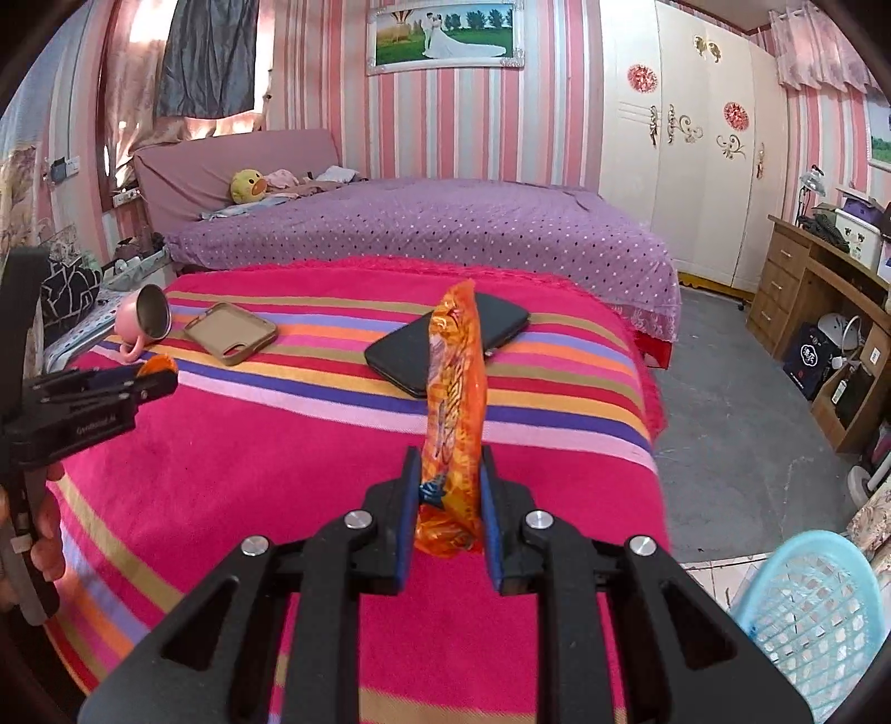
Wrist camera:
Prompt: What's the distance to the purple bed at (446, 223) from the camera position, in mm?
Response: Maybe 960 mm.

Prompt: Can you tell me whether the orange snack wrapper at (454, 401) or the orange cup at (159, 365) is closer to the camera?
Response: The closer one is the orange snack wrapper.

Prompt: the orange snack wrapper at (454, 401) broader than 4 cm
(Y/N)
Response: N.

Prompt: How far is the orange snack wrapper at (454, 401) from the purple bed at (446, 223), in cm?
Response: About 93.9 cm, straight-line.

